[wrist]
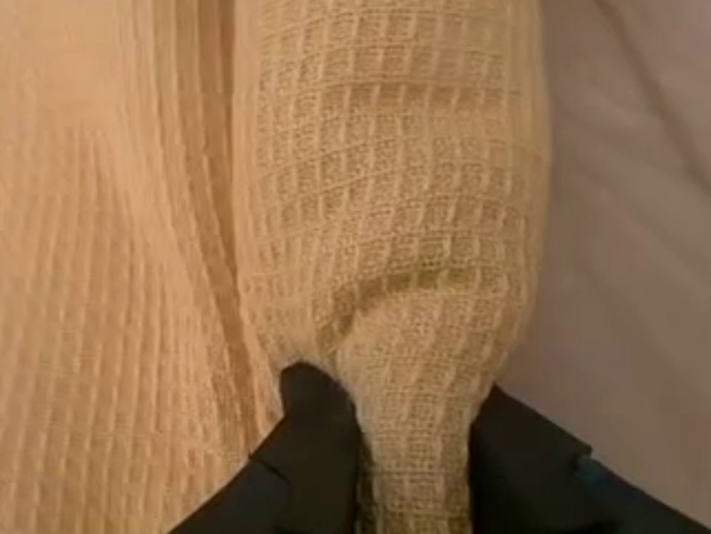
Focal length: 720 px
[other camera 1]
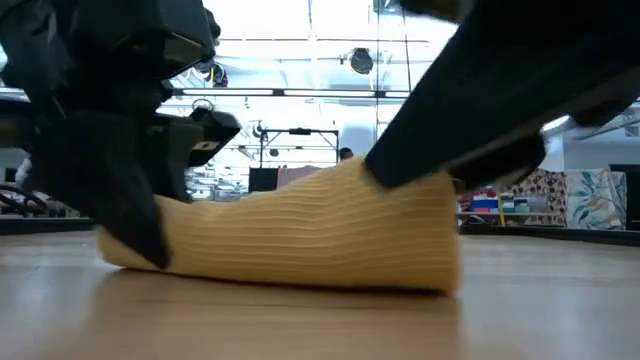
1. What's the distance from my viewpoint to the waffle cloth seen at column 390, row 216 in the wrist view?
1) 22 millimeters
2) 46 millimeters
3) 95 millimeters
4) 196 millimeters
3)
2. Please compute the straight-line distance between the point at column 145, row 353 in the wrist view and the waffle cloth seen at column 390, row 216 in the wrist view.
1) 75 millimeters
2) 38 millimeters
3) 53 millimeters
3)
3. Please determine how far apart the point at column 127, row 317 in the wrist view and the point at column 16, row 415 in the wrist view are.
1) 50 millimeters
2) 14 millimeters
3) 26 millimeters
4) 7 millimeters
3)
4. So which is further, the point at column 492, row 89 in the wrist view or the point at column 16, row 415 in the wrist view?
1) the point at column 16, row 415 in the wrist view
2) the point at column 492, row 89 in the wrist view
1)
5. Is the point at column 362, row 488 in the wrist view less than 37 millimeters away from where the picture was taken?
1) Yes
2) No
2)
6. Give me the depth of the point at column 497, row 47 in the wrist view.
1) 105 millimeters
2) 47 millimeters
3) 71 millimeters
1)
